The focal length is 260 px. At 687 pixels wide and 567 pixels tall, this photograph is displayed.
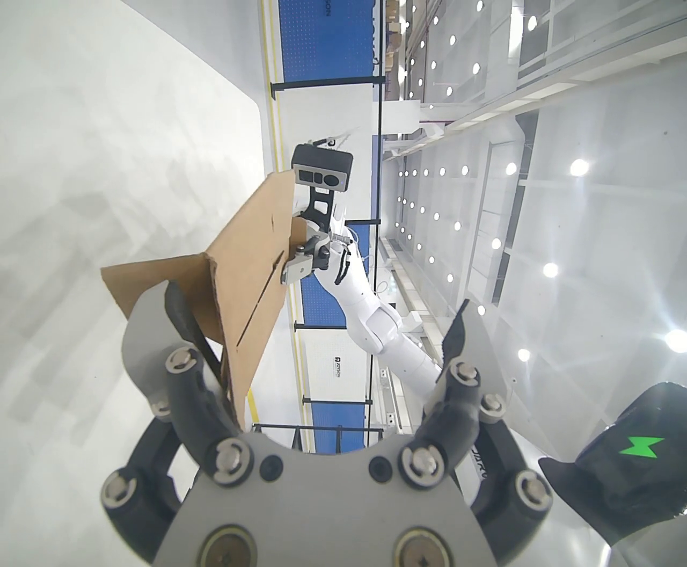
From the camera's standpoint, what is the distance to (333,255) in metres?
0.411

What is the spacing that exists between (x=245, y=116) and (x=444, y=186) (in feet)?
21.887

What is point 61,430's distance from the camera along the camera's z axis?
0.182 meters

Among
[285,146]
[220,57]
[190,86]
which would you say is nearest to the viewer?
[190,86]

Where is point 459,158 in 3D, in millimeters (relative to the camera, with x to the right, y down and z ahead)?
(2909, -2872, 5541)

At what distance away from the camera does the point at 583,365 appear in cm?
325.6

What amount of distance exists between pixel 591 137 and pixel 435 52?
409.9 cm

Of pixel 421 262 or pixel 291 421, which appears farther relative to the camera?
pixel 421 262

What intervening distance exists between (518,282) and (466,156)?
9.536 ft

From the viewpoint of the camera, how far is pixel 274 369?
2635 millimetres

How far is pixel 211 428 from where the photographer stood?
6.7cm

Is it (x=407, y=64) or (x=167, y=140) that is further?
(x=407, y=64)

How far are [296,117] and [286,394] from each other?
312.0 centimetres

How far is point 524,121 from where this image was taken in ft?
13.118

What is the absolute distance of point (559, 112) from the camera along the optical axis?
3.396 metres

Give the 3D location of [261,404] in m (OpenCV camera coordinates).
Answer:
(-0.592, 1.036, 2.266)

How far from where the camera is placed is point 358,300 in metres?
0.514

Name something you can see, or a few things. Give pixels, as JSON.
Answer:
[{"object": "carton", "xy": [241, 269]}]
